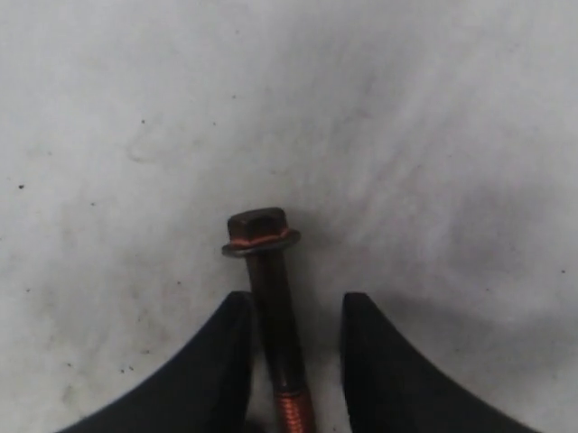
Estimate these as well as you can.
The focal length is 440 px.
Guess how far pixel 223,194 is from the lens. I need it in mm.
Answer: 124mm
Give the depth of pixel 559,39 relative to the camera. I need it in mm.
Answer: 121mm
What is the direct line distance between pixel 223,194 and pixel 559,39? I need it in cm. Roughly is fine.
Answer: 10cm
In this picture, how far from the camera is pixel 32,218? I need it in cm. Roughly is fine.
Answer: 12cm
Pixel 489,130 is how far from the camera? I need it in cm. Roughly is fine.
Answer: 12cm
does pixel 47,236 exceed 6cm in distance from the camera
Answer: yes
